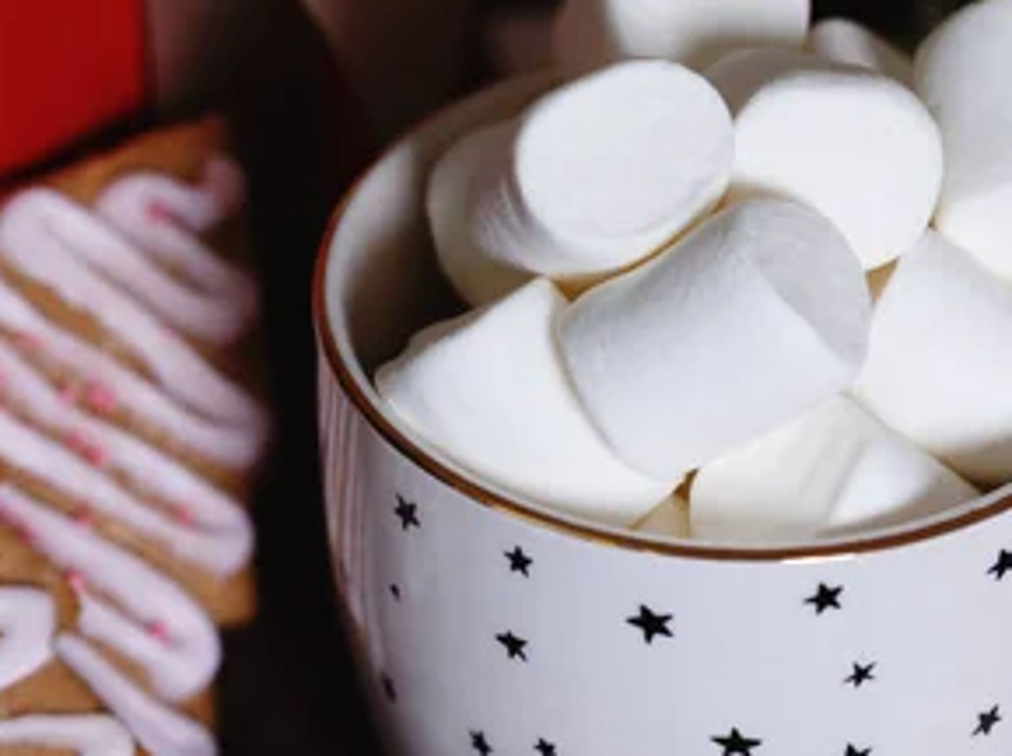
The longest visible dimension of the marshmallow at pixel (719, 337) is 0.032 metres.
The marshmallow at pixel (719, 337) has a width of 0.022 metres.
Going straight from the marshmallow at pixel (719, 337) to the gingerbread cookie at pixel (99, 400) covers 0.107 metres.
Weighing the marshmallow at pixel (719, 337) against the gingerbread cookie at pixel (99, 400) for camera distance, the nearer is the marshmallow.
